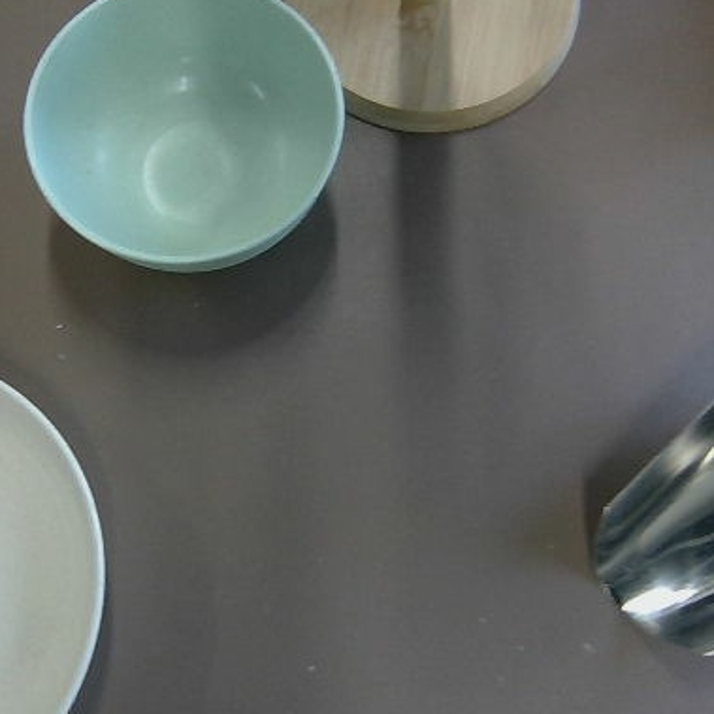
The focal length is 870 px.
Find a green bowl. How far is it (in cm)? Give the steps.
Pixel: (187, 98)
Edge pixels: (46, 51), (321, 188)
Size in the image = √((321 - 46)² + (188 - 51)²) = 307 px
True size ≈ 13.3 cm
Depth = focal length · true size / size in the image = 870 · 13.3 / 307 = 37.7 cm
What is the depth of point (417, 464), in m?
0.380
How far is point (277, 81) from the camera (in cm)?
39.2
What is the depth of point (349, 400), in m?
0.388
